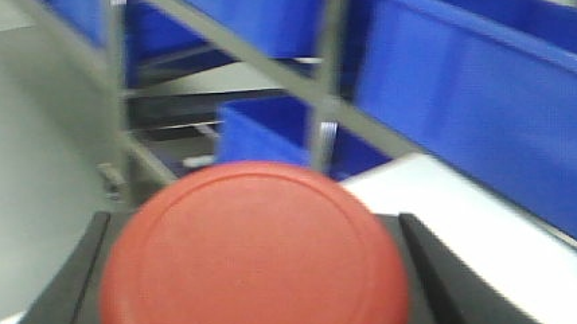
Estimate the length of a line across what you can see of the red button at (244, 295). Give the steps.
Actual size ≈ 3.7 cm
Opposite edges: (101, 295), (406, 295)
Size in the image = 406 - 101 = 305 px
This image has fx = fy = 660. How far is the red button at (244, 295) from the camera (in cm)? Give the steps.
Distance = focal length · actual size / size in the image = 660 · 3.7 / 305 = 8.0 cm
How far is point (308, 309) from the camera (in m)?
0.079
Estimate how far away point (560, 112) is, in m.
0.653
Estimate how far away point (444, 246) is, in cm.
11.0
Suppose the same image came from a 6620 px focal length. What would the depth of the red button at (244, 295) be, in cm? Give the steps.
Distance = focal length · actual size / size in the image = 6620 · 3.7 / 305 = 80.3 cm
